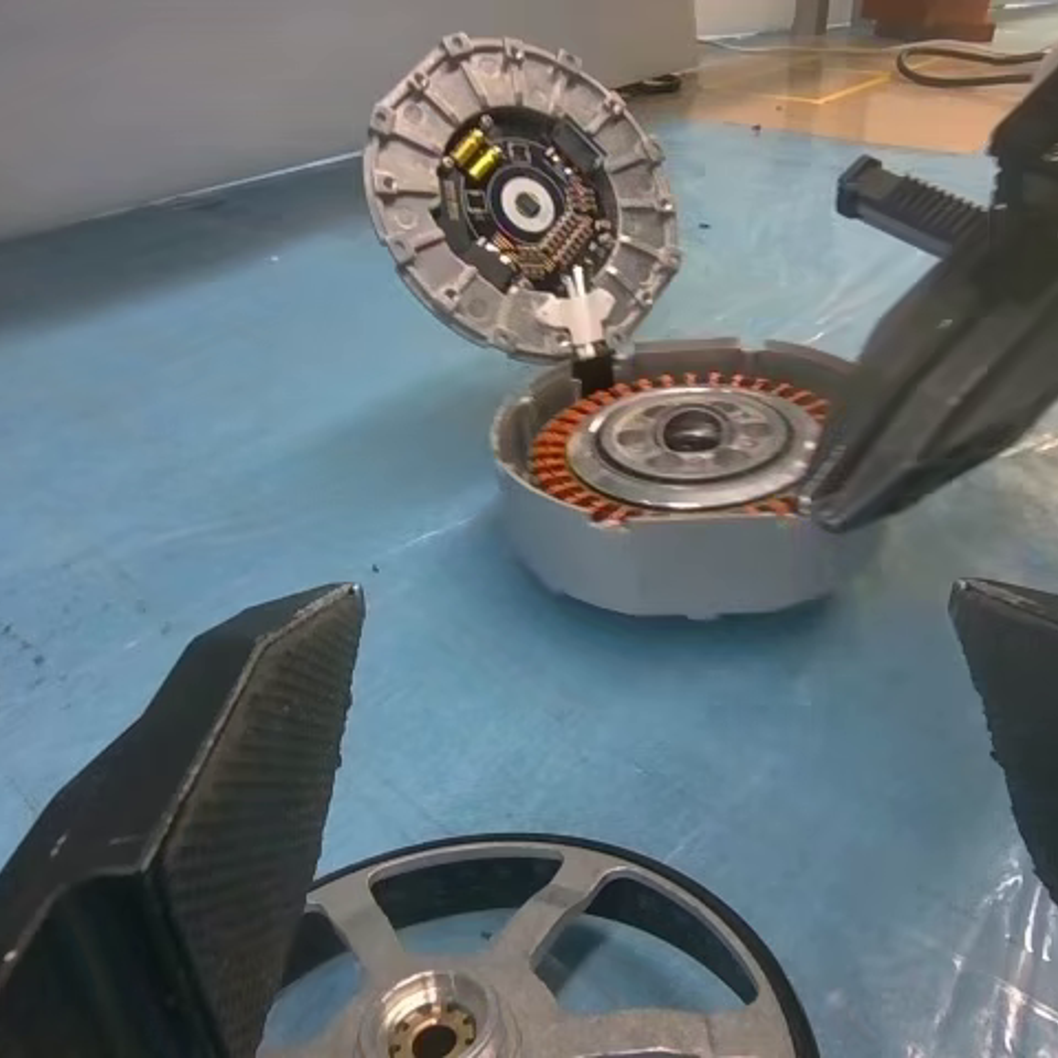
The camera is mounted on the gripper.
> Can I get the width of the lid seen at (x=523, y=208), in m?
Just about 0.086 m.
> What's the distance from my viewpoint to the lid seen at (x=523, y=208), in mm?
I'd estimate 229 mm.
